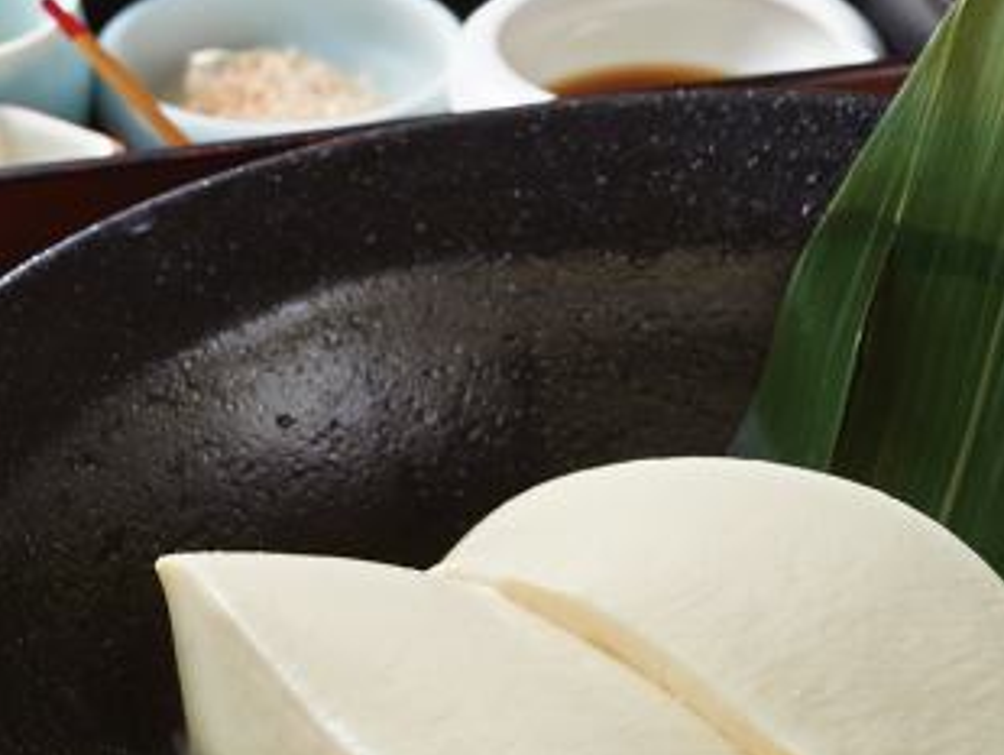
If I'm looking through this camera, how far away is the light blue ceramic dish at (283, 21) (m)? around 0.632 m
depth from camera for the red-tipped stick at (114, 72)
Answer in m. around 0.576 m
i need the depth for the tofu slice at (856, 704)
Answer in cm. around 40.7 cm
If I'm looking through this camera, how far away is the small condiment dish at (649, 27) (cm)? around 60.8 cm
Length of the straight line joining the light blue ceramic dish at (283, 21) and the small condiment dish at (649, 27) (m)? around 0.072 m
